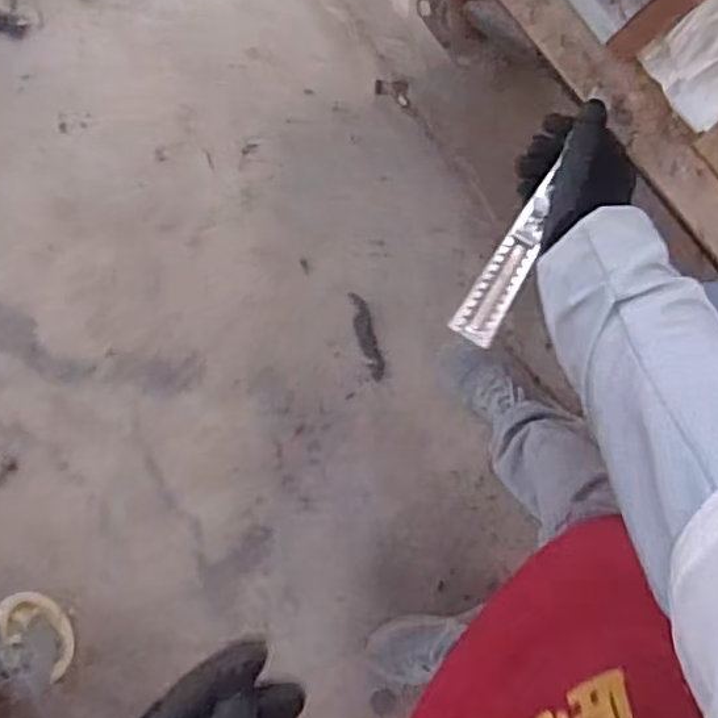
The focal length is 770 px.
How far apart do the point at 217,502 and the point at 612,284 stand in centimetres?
101.7

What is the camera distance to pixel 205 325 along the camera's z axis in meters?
1.250

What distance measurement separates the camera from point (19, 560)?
1.386 m

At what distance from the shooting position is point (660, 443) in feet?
1.140

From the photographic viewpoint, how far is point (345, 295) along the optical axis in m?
1.197

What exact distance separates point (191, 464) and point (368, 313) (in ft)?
1.243

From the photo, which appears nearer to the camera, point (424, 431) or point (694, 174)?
point (694, 174)

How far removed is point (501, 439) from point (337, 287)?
338 mm

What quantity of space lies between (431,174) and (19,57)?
64.6 centimetres

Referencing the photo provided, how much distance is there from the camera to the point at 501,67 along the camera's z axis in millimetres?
1047

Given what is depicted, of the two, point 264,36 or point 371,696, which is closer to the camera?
point 264,36

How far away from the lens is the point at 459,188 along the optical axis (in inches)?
44.55

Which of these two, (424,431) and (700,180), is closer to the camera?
(700,180)

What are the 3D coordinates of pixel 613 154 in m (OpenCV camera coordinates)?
(0.178, -0.143, 0.506)

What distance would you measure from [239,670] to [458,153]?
0.899 m

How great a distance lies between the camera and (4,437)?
131.7 centimetres

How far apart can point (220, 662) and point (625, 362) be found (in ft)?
0.754

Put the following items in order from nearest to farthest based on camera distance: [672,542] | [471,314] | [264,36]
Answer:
[672,542], [471,314], [264,36]

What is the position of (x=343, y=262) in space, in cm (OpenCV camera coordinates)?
(-1.7, -15.5, 119.0)

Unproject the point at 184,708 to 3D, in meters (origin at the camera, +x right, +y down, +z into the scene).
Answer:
(-0.067, 0.137, 0.344)

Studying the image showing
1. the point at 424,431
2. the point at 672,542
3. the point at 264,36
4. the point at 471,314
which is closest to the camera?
the point at 672,542

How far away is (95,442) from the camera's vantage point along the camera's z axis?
1.313m

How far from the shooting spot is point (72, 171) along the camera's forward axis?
4.021ft
